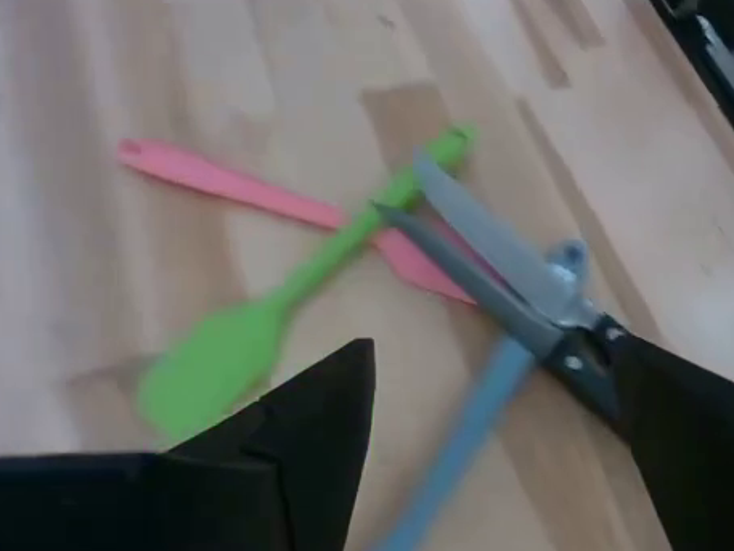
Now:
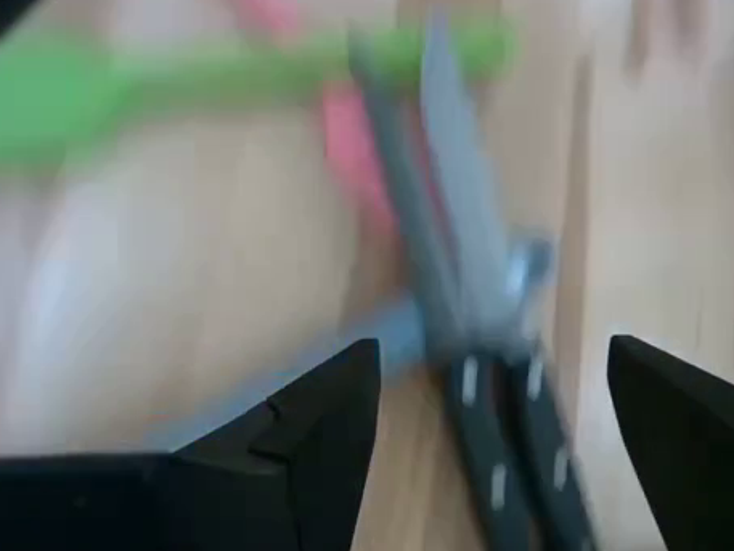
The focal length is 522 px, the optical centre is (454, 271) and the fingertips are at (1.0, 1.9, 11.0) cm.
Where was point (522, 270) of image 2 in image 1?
[564, 267]
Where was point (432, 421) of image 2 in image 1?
[566, 401]
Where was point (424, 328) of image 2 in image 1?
[524, 345]
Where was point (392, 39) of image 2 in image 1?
[395, 186]
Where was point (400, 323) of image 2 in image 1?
[510, 355]
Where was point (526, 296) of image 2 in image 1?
[577, 281]
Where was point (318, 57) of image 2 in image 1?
[361, 222]
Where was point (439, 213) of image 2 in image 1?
[489, 268]
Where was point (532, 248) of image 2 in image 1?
[562, 249]
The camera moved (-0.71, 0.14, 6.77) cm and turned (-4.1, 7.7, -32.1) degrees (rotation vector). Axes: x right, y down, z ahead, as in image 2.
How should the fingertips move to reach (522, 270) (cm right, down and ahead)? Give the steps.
Same point in image 1: (564, 267)
Lens distortion: small
With the camera's turn undone = (564, 267) rotated by (4.1, -7.7, 32.1) degrees = (492, 271)
Parallax in x = 492 − 522 = -30 px
Pixels from centre = 492 − 454 = 38 px
Depth = (focal length × move right − pixels from centre × move ahead) ÷ parallax = (522 × (-0.71) − 38 × 6.77) ÷ (-30) = (-370.62 − 257.26) ÷ (-30) = -627.88 ÷ (-30) = 20.9 cm
Right of the camera = (x − centre x) × depth ÷ focal length = (522 − 454) × 20.9 ÷ 522 = 2.7 cm
Down from the camera = (y − centre y) × depth ÷ focal length = (270 − 271) × 20.9 ÷ 522 = 0.0 cm
Offset = (right, down, depth) − fingertips = (2.7, 0.0, 20.9) − (1.0, 1.9, 11.0) = (1.7, -1.9, 9.9) cm
Would the fingertips close on that exact spot? no
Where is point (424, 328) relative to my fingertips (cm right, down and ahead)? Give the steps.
Same point in image 1: (524, 345)
Lens distortion: small
With the camera's turn undone = (524, 345) rotated by (4.1, -7.7, 32.1) degrees = (418, 315)
Parallax in y = 315 − 328 = -13 px
Pixels from centre = 315 − 271 = 44 px
Depth = (focal length × move down − pixels from centre × move ahead) ÷ parallax = (522 × 0.14 − 44 × 6.77) ÷ (-13) = (73.08 − 297.88) ÷ (-13) = -224.8 ÷ (-13) = 17.3 cm
Right of the camera = (x − centre x) × depth ÷ focal length = (424 − 454) × 17.3 ÷ 522 = -1.0 cm
Down from the camera = (y − centre y) × depth ÷ focal length = (328 − 271) × 17.3 ÷ 522 = 1.9 cm
Offset = (right, down, depth) − fingertips = (-1.0, 1.9, 17.3) − (1.0, 1.9, 11.0) = (-2.0, 0.0, 6.3) cm
Would the fingertips close on that exact spot? no
